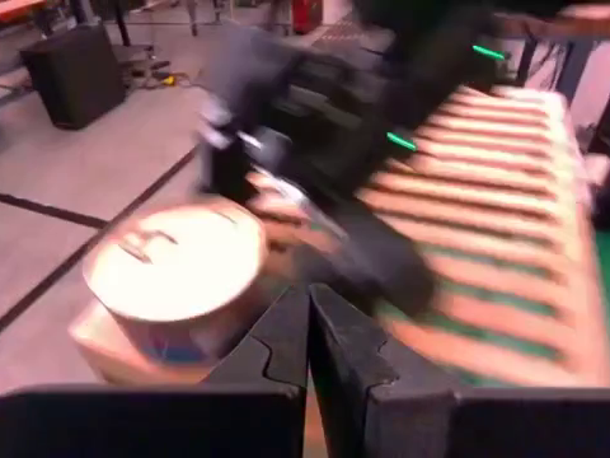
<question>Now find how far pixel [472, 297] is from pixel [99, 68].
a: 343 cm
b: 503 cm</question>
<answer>a</answer>
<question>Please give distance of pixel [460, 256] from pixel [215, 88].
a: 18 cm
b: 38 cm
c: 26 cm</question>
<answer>a</answer>
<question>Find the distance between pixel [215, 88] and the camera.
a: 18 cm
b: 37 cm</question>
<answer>a</answer>
